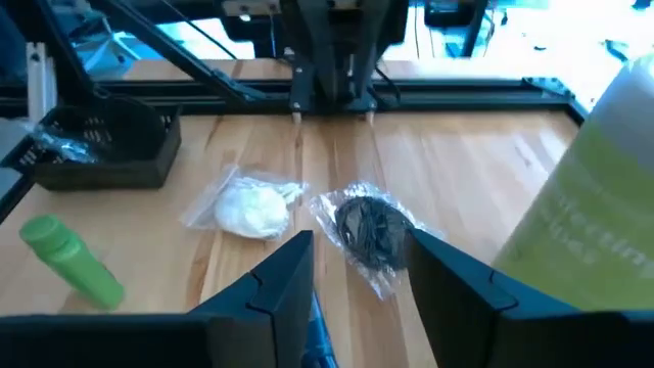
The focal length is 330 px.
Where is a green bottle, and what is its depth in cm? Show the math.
Pixel: (57, 245)
Edge pixels: (60, 276), (86, 247)
Size in pixels = sqrt((86 - 60)^2 + (276 - 247)^2) = 39 px
True size ≈ 2.7 cm
Depth = focal length * true size / size in pixels = 330 * 2.7 / 39 = 22.8 cm
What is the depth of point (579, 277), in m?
0.200
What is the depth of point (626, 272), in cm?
17.8
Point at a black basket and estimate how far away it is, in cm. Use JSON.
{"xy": [59, 174], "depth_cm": 34.6}
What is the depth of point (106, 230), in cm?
33.9
